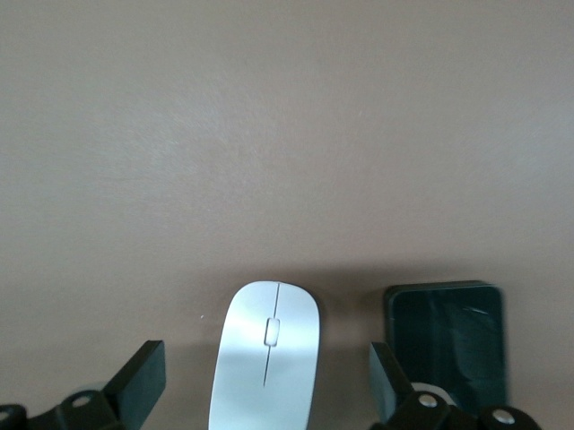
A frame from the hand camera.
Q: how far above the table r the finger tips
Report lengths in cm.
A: 5.4 cm
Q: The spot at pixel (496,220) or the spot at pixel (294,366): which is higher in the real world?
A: the spot at pixel (294,366)
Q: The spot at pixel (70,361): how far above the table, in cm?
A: 0.0 cm
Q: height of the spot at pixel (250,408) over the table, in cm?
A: 2.3 cm
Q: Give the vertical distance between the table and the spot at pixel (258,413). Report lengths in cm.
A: 2.3 cm
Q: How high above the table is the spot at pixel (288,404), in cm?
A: 2.4 cm
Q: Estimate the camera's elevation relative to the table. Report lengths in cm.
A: 21.8 cm
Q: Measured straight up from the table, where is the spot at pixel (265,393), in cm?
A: 2.3 cm
